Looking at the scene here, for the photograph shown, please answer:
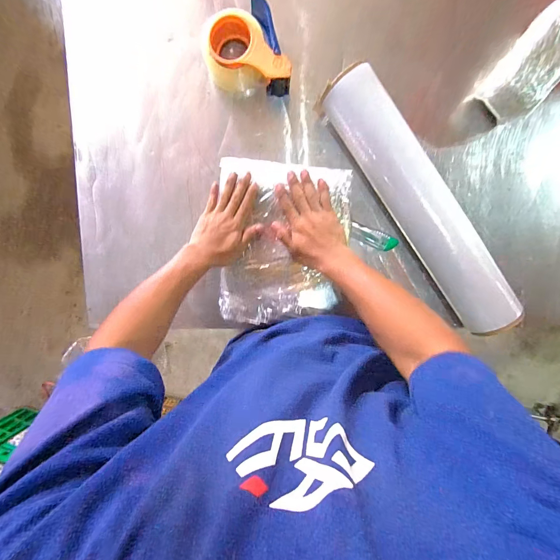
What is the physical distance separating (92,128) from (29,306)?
4.041ft

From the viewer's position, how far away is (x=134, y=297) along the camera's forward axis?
0.417m

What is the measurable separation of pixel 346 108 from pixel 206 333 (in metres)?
1.110

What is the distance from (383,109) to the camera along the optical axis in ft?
1.791

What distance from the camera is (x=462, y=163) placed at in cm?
64.4

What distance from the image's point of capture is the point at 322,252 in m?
0.534

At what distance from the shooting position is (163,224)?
631 mm

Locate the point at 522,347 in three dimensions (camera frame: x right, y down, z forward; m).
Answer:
(1.063, 0.305, 1.431)

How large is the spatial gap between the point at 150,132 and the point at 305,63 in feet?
1.069

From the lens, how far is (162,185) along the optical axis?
630 millimetres

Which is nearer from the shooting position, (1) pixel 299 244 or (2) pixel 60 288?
(1) pixel 299 244

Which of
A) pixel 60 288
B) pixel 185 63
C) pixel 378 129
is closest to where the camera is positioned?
pixel 378 129

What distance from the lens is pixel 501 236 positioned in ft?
2.142

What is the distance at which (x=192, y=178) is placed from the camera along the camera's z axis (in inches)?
24.91

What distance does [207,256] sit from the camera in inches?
20.68

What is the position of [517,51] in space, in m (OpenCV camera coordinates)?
(0.394, -0.378, 0.577)

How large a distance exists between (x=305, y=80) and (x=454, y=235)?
15.58 inches

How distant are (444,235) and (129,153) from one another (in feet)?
2.023

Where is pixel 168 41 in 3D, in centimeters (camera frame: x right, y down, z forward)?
(-21.9, -45.7, 62.3)

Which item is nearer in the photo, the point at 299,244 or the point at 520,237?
the point at 299,244

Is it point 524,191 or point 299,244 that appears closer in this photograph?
point 299,244

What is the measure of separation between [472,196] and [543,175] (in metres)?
0.127

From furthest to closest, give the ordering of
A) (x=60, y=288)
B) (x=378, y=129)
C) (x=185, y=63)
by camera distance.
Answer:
1. (x=60, y=288)
2. (x=185, y=63)
3. (x=378, y=129)
